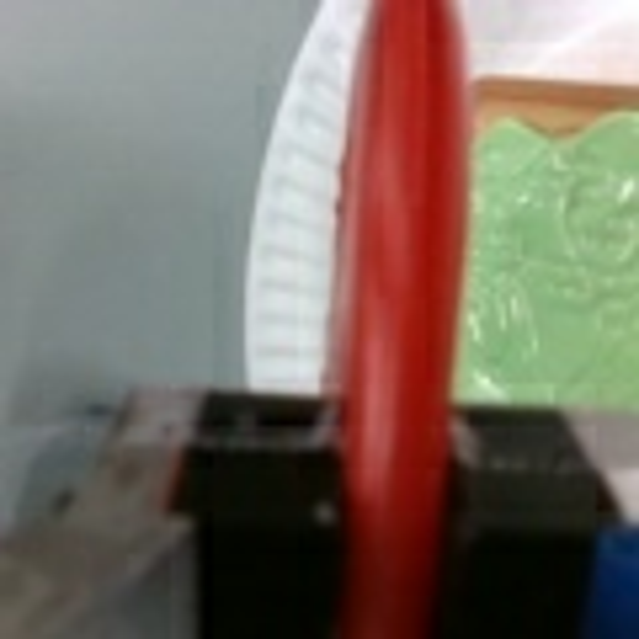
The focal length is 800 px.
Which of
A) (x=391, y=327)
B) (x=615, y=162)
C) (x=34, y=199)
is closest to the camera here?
(x=391, y=327)

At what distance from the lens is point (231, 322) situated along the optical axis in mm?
261

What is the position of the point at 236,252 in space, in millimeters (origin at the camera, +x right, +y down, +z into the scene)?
(-35, -29, 258)

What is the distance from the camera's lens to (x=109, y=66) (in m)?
0.307

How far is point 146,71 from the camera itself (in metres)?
0.292

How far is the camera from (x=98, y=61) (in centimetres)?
31.1

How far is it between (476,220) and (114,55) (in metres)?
0.206

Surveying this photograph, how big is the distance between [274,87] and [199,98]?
0.121ft

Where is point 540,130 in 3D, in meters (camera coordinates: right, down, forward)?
(0.035, -0.039, 0.146)

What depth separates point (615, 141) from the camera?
0.136m

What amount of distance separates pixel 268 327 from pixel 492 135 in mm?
86

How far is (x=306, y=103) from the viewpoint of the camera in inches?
7.70

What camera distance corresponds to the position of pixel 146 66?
29.2 centimetres

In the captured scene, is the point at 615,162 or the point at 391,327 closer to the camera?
the point at 391,327

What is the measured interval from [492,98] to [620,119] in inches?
1.05

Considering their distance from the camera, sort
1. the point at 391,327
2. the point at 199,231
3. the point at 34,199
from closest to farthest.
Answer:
the point at 391,327
the point at 199,231
the point at 34,199

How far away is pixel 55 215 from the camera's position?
336 mm

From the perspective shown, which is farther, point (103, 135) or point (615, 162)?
point (103, 135)

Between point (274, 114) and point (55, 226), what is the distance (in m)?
0.136

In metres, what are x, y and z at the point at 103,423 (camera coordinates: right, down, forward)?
(-0.095, 0.031, 0.318)

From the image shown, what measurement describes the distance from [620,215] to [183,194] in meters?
0.178

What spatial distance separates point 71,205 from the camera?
32.8cm

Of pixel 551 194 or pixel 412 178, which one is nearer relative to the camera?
pixel 412 178
